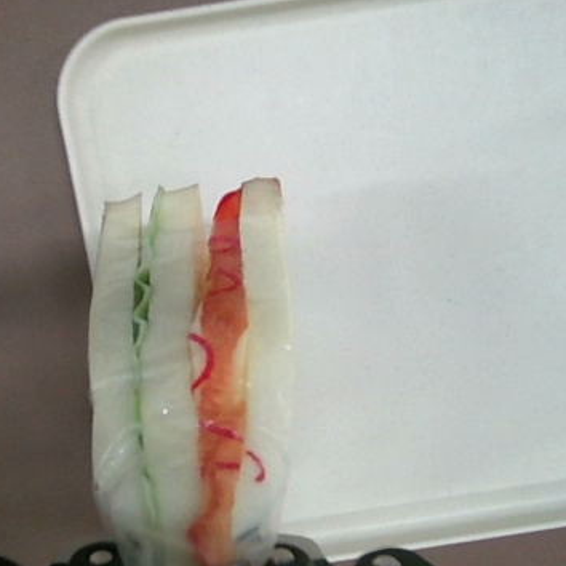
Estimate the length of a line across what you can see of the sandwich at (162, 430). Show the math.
Real span ~ 3.6 cm
Endpoints: (91, 430), (288, 430)
Apparent span = 288 - 91 = 197 px
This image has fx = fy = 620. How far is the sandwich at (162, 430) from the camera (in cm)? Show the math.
Distance = focal length * real span / apparent span = 620 * 3.6 / 197 = 11.3 cm
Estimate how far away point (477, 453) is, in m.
0.32
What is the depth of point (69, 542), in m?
0.32
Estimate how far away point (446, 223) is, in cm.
29.3
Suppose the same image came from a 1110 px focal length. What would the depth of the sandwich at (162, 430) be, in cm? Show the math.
Distance = focal length * real span / apparent span = 1110 * 3.6 / 197 = 20.3 cm
